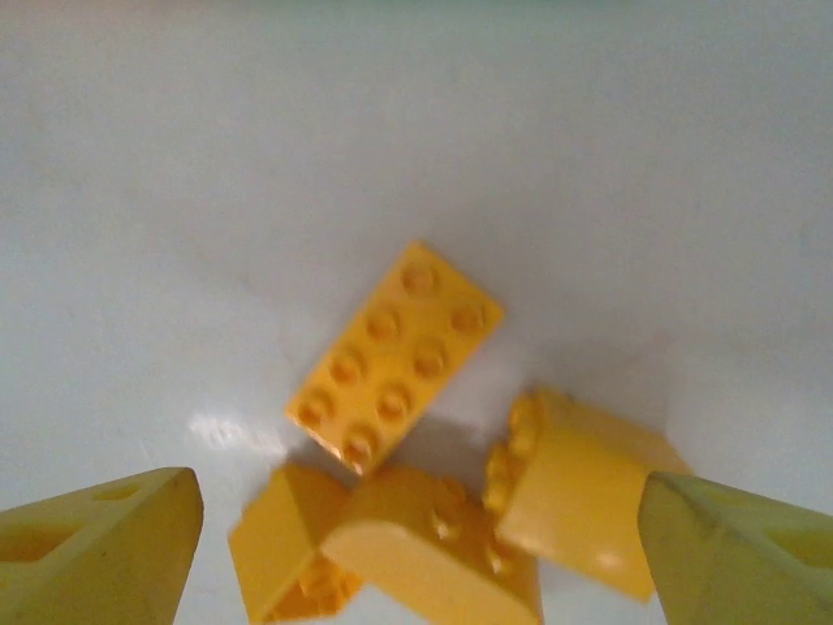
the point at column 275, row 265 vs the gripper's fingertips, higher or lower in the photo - higher
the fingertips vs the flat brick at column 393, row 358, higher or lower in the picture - lower
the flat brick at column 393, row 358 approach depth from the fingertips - 0.051 metres
